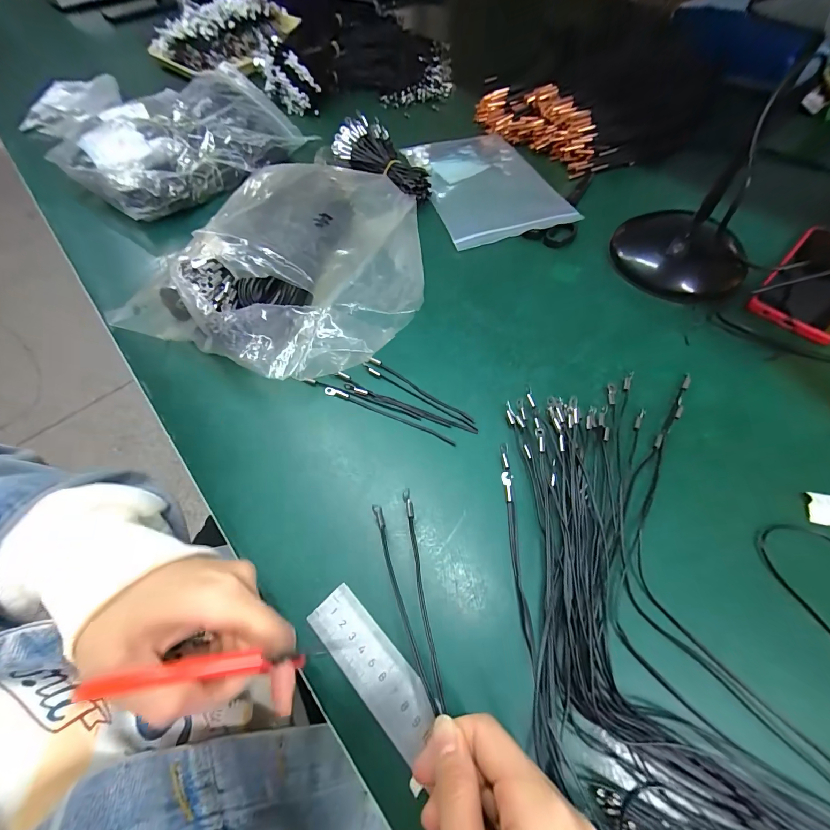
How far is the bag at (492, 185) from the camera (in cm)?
47.2
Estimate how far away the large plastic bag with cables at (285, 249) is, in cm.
36.9
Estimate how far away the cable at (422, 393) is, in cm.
32.9
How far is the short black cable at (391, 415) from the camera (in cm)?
31.9
